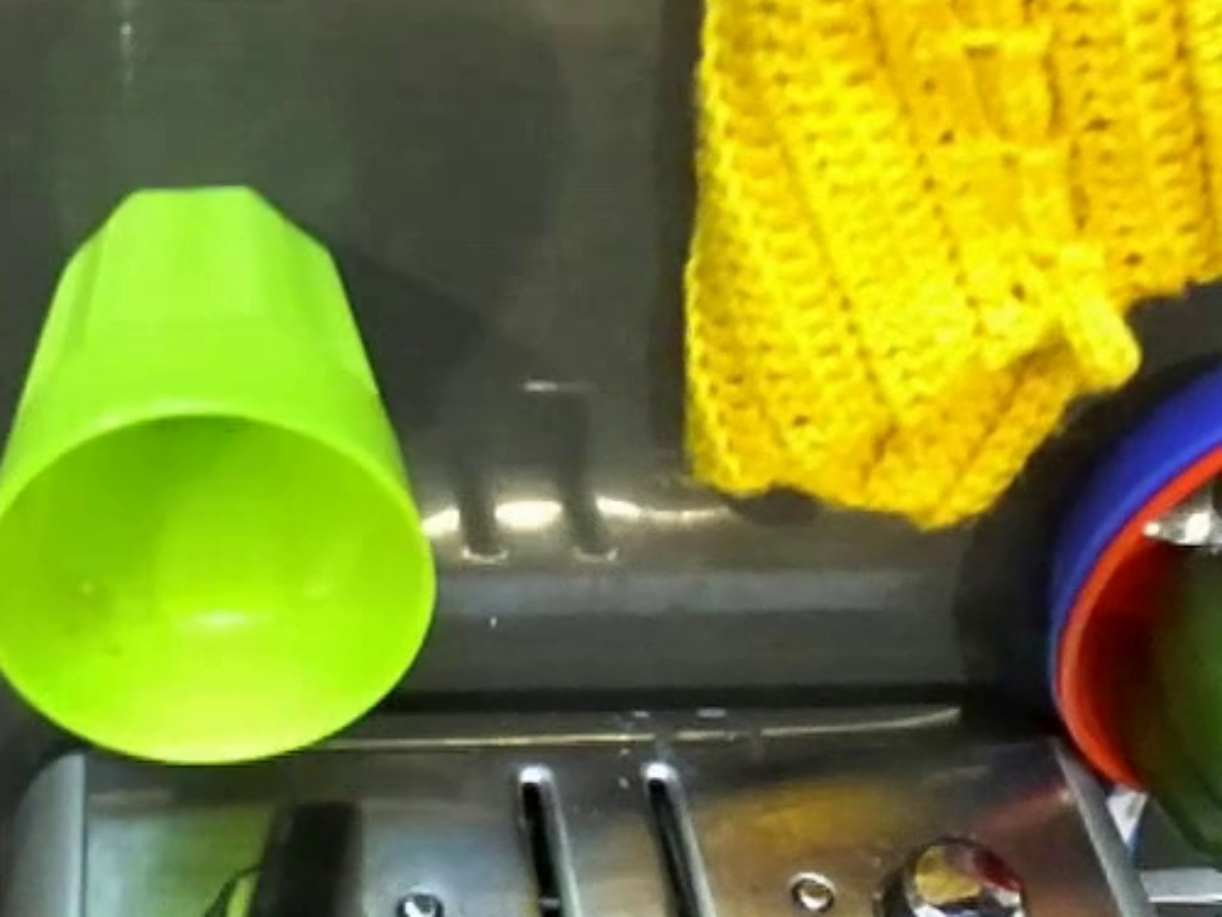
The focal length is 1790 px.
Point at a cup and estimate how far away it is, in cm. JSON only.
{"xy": [196, 544], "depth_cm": 38.5}
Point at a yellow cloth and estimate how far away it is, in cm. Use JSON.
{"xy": [1098, 42], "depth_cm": 36.0}
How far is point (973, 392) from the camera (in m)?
0.432
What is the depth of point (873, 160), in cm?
37.2
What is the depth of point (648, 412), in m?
0.455
